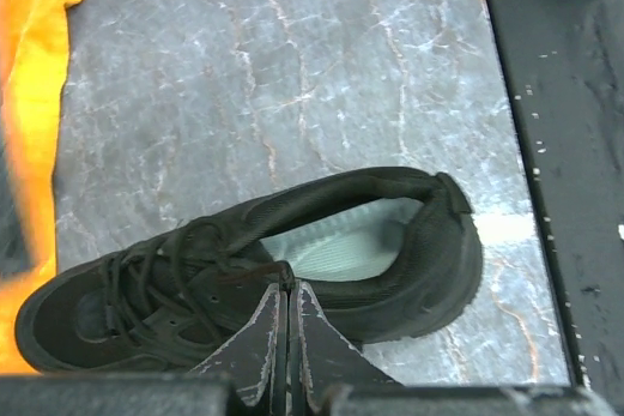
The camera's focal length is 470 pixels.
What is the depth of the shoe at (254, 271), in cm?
26.9
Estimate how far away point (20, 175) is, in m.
0.36
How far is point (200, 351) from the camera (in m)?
0.24
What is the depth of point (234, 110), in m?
0.35
